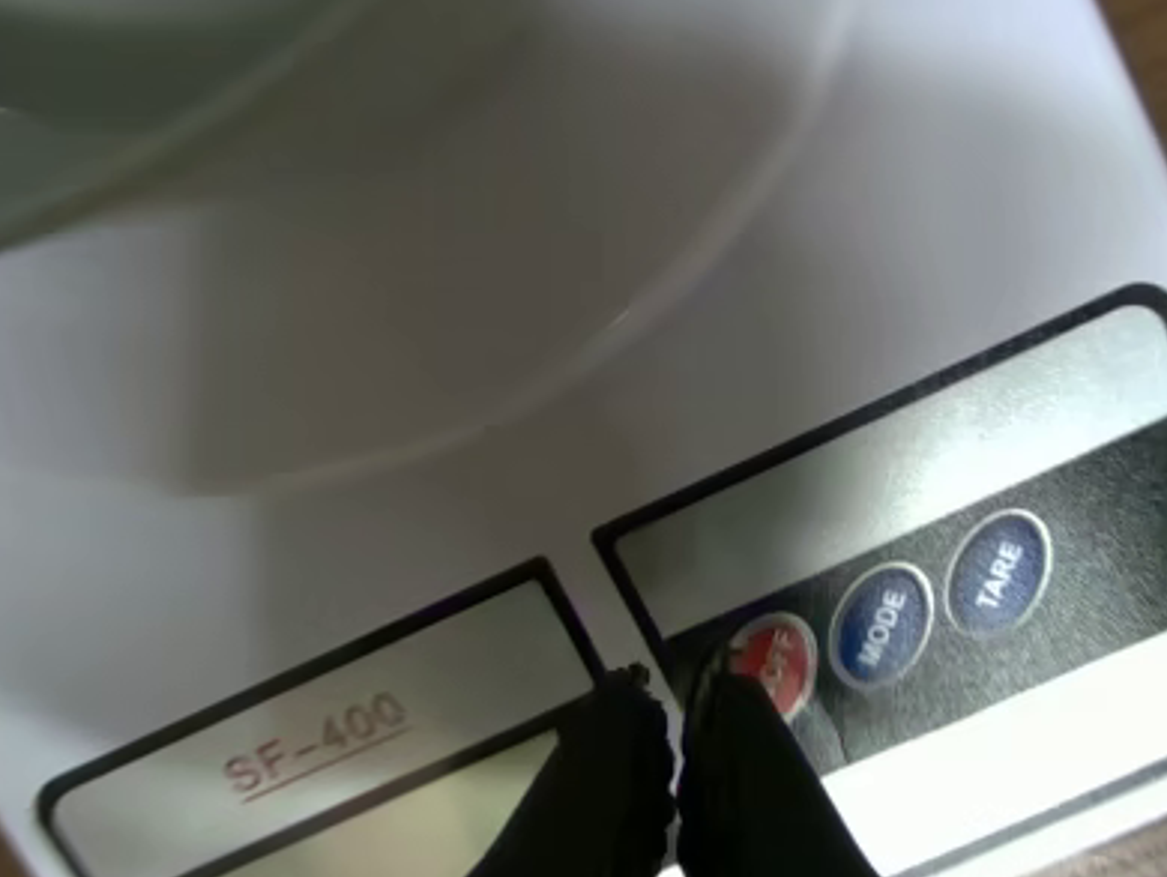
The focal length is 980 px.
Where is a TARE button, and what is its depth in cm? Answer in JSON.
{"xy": [997, 570], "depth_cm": 11.0}
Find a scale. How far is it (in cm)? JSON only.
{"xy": [300, 474], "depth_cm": 10.1}
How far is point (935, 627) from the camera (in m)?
0.11
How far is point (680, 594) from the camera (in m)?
0.11
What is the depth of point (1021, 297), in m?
0.10
